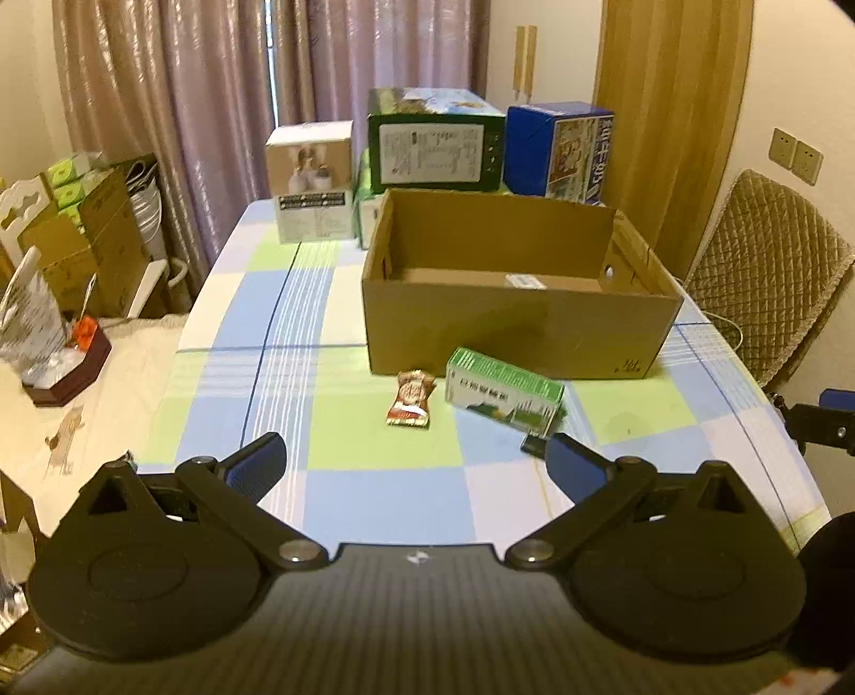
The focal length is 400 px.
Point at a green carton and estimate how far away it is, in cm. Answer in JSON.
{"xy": [505, 393], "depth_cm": 37.3}
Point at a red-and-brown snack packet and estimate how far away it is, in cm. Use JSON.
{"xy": [410, 400], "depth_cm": 40.6}
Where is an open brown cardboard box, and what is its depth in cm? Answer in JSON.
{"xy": [513, 332], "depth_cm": 39.4}
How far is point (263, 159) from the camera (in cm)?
144.1
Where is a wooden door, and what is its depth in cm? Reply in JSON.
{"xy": [668, 107], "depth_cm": 70.0}
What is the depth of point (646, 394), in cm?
42.7
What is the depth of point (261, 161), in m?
1.443
